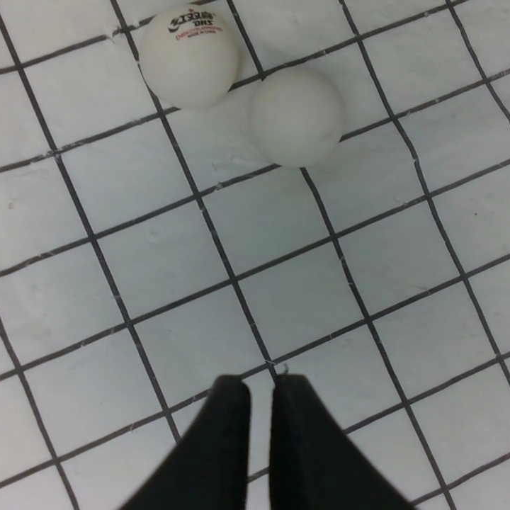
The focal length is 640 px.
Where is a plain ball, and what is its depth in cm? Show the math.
Location: (297, 115)
Endpoints: (286, 68), (307, 165)
Span in pixels = √((307 - 286)² + (165 - 68)²) = 99 px
True span ≈ 3.9 cm
Depth = focal length × true span / span in pixels = 640 × 3.9 / 99 = 25.2 cm
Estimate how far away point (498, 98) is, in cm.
29.3
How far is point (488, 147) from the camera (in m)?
0.290
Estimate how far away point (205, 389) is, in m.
0.265
